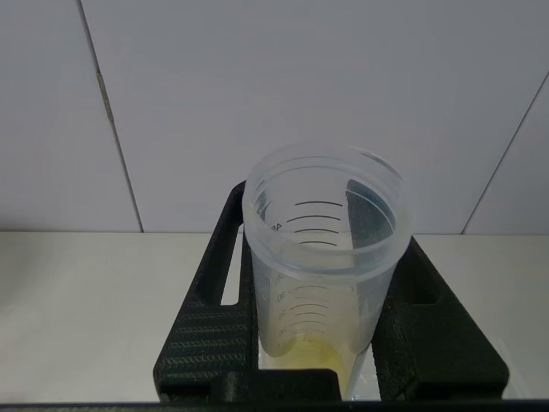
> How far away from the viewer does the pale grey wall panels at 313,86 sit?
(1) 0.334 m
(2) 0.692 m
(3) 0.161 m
(1)
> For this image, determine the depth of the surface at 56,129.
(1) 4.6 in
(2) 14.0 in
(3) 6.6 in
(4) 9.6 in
(2)
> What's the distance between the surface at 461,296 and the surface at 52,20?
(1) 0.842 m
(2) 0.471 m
(2)
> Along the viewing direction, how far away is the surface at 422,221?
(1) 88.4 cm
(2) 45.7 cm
(2)
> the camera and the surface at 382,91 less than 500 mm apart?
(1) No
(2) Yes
(2)
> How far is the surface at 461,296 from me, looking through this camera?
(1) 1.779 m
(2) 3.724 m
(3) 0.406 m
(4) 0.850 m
(3)
